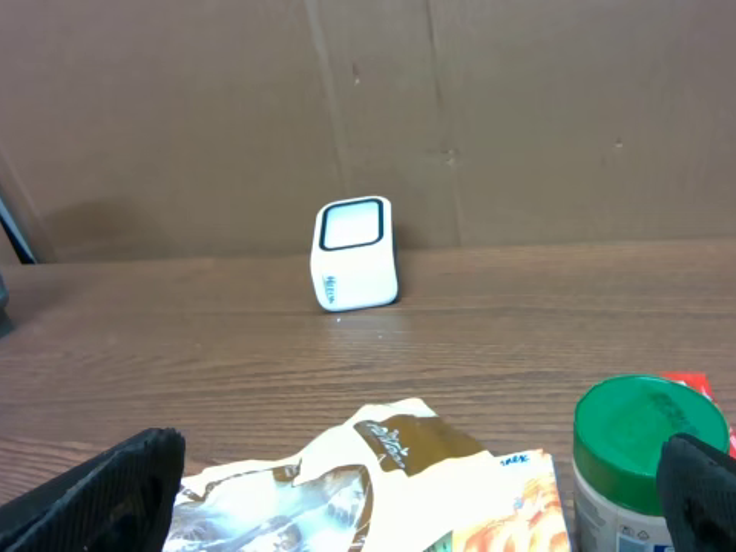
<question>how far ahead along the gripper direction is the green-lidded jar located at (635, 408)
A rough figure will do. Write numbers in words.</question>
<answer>one hundred ten millimetres</answer>
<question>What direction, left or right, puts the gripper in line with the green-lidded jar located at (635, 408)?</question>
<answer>right</answer>
